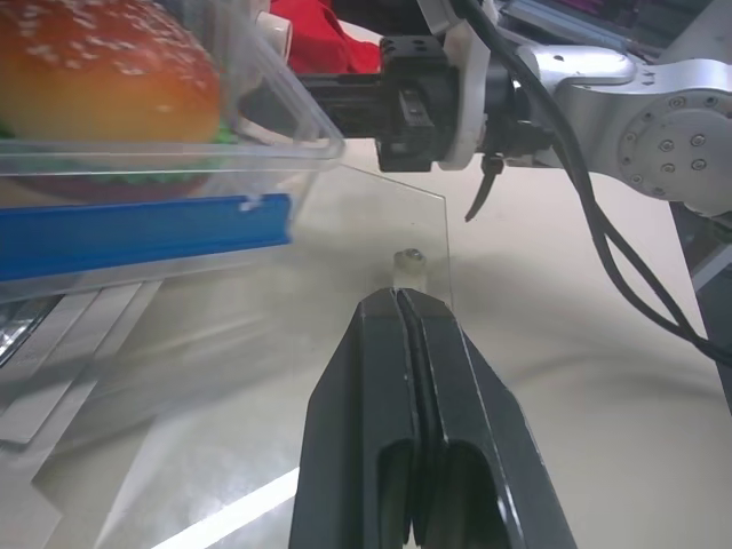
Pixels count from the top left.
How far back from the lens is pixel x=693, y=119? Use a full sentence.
The camera is separated from pixel x=693, y=119 by 21.6 centimeters.

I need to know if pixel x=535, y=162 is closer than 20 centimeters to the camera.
No

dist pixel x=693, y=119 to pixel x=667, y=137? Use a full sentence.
A string stretched from pixel x=693, y=119 to pixel x=667, y=137 would measure 1.3 centimeters.

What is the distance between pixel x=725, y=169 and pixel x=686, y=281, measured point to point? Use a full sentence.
Going straight from pixel x=725, y=169 to pixel x=686, y=281 covers 19.8 centimeters.

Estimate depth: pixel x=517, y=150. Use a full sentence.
Looking through the camera, pixel x=517, y=150 is about 24.5 centimeters away.

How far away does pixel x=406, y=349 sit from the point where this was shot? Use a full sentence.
In camera coordinates, pixel x=406, y=349 has a depth of 7.0 centimeters.

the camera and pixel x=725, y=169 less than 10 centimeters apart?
No

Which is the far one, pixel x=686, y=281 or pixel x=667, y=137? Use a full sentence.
Depth comparison of pixel x=686, y=281 and pixel x=667, y=137: the farther is pixel x=686, y=281.

